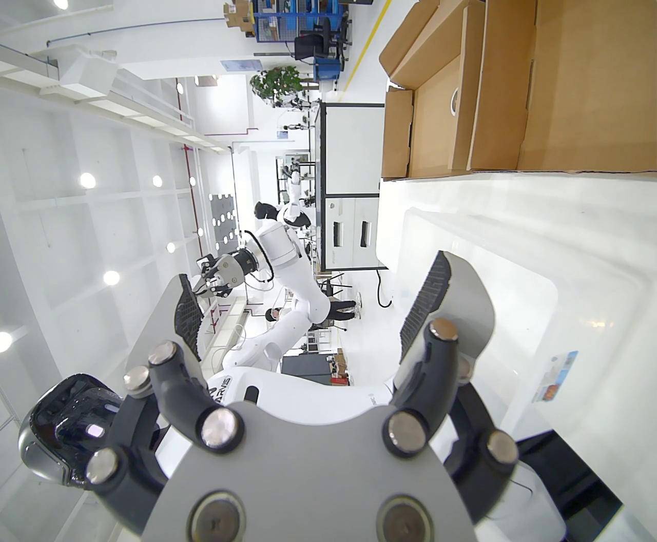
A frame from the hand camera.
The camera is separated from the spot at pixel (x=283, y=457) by 52 millimetres.
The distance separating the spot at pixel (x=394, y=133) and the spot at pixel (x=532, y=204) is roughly 407 millimetres.
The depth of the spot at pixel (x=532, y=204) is 283 millimetres.
